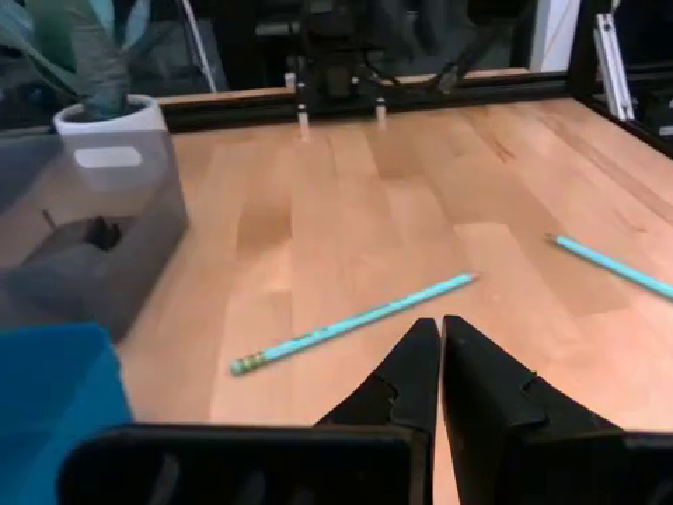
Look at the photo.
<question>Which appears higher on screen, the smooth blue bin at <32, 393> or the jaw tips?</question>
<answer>The jaw tips.</answer>
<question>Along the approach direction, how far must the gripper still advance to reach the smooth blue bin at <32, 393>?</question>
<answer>3.9 inches.</answer>
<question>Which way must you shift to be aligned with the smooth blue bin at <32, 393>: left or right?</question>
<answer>Left.</answer>
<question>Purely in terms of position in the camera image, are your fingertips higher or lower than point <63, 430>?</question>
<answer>Higher.</answer>
